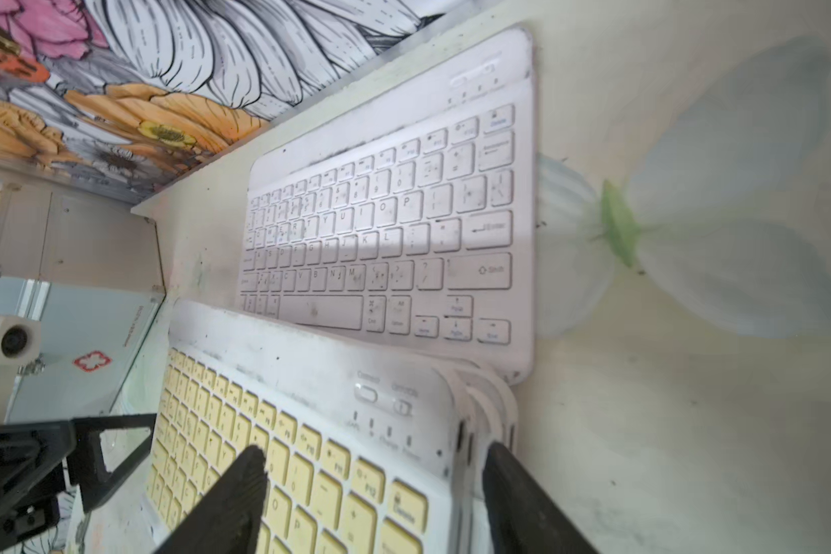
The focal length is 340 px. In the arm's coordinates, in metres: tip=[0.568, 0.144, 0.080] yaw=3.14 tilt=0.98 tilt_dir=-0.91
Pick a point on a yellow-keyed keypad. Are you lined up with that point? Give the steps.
Yellow-keyed keypad: pixel (290, 463)
Spot straight below the gripper: (419, 445)
Gap right in the image ≈ -0.071 m
Gap up in the image ≈ -0.017 m
Image right, in the arm's axes = (cos(yaw), sin(yaw)) = (cos(3.14), sin(3.14)) = (-1.000, 0.002)
Image up, in the arm's axes = (-sin(yaw), cos(yaw)) = (-0.002, -1.000)
Move = gap right · image right + gap up · image up = -0.071 · (-1.000, 0.002) + (-0.017) · (-0.002, -1.000) = (0.071, 0.017) m
Goal = tip + move = (0.568, 0.144) + (0.071, 0.017) = (0.639, 0.161) m
Distance to move = √(0.071² + 0.017²) = 0.073 m
Lined up (within 0.02 m)? 0.073 ≥ 0.02, so no
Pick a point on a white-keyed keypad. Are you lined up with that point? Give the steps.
White-keyed keypad: pixel (395, 221)
Spot straight below the gripper: (419, 445)
Gap right in the image ≈ -0.045 m
Gap up in the image ≈ 0.097 m
Image right, in the arm's axes = (cos(yaw), sin(yaw)) = (cos(3.14), sin(3.14)) = (-1.000, 0.002)
Image up, in the arm's axes = (-sin(yaw), cos(yaw)) = (-0.002, -1.000)
Move = gap right · image right + gap up · image up = -0.045 · (-1.000, 0.002) + 0.097 · (-0.002, -1.000) = (0.045, -0.097) m
Goal = tip + move = (0.568, 0.144) + (0.045, -0.097) = (0.613, 0.047) m
Distance to move = √(0.045² + (-0.097)²) = 0.107 m
Lined up (within 0.02 m)? 0.107 ≥ 0.02, so no
